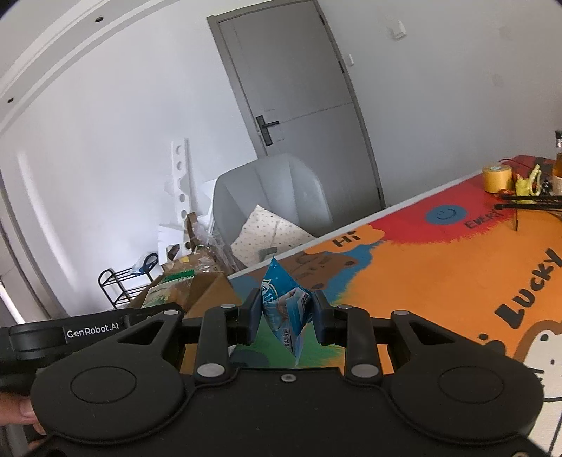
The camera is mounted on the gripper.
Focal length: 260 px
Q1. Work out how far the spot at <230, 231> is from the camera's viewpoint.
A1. 3.4 ft

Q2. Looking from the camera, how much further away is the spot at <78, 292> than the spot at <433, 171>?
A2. 2.2 ft

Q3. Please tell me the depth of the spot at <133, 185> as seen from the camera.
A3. 5.7 ft

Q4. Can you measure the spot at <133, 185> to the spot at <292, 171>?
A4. 4.5 ft

